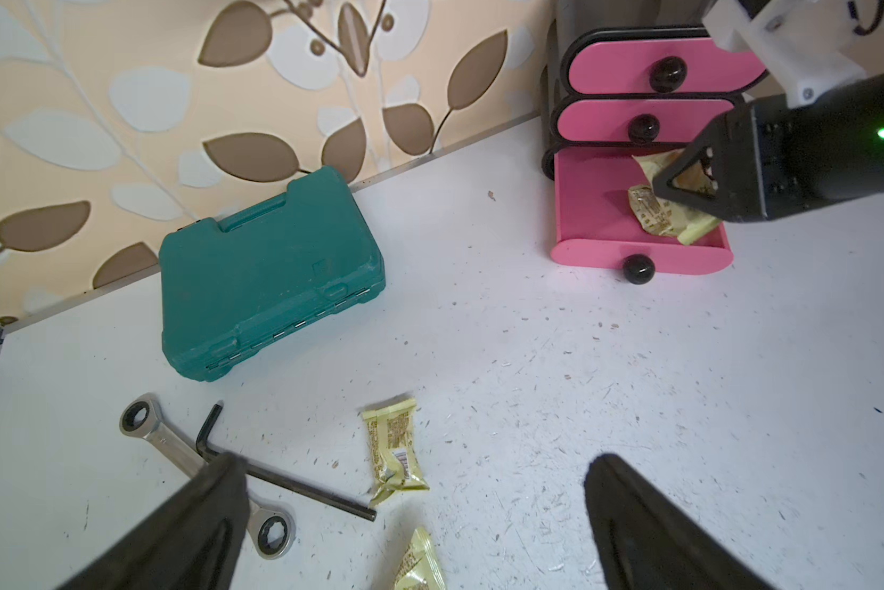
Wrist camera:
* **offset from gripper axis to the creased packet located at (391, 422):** left 27 mm; down 186 mm
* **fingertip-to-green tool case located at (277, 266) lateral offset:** left 160 mm
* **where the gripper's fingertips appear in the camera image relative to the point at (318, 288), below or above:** below
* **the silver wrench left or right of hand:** left
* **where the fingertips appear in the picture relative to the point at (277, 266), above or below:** below
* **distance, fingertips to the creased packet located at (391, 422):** 258 mm
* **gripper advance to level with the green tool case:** 297 mm
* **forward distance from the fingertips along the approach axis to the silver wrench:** 201 mm
